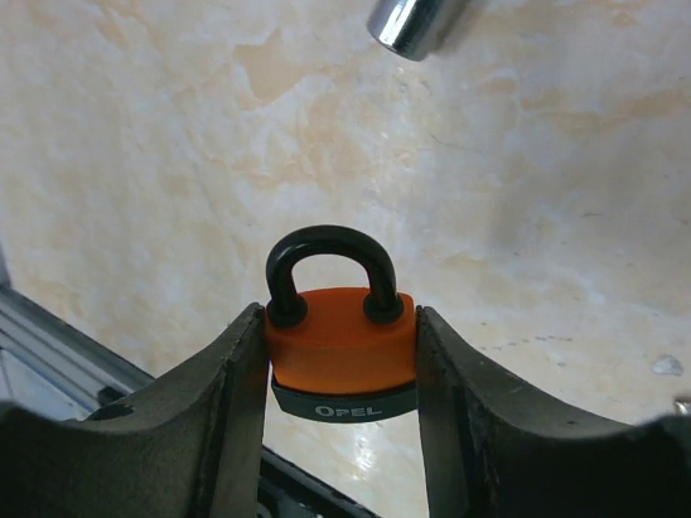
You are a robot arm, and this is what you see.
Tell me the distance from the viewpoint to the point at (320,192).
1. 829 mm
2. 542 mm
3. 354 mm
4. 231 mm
4. 231 mm
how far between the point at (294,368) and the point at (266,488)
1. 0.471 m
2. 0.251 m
2. 0.251 m
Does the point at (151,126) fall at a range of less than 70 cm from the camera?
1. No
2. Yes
2. Yes
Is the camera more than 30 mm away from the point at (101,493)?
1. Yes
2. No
1. Yes
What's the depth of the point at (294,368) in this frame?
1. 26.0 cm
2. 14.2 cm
2. 14.2 cm
